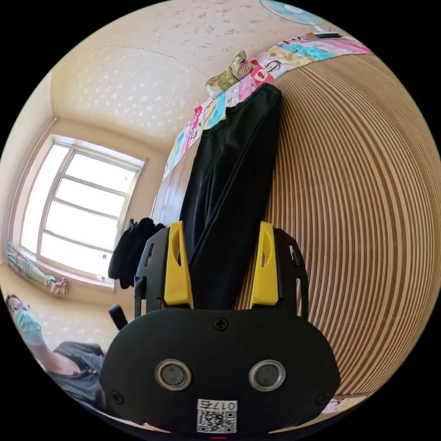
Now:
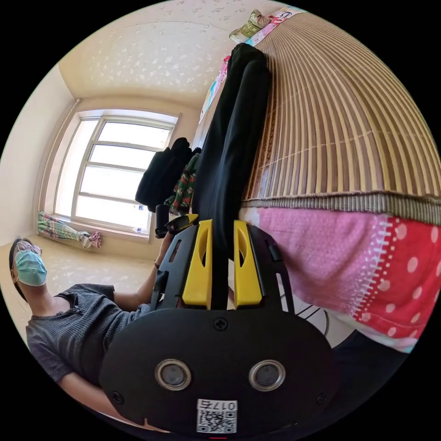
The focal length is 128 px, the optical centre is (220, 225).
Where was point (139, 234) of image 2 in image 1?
[104, 283]
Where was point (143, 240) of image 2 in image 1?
[108, 289]
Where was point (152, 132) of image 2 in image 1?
[118, 174]
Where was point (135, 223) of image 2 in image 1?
[99, 272]
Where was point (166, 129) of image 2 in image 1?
[132, 171]
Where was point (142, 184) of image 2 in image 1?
[112, 263]
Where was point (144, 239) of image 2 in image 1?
[109, 289]
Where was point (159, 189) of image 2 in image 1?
[129, 270]
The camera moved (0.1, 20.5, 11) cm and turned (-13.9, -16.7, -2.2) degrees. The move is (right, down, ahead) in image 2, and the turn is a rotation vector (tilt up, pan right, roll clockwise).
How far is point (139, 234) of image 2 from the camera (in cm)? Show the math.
Same point in image 1: (104, 283)
Lens distortion: too large to triangulate
Depth by eye ≈ 141.3 cm
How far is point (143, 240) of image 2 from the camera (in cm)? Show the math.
Same point in image 1: (108, 289)
Lens distortion: too large to triangulate
Depth by eye ≈ 140.2 cm
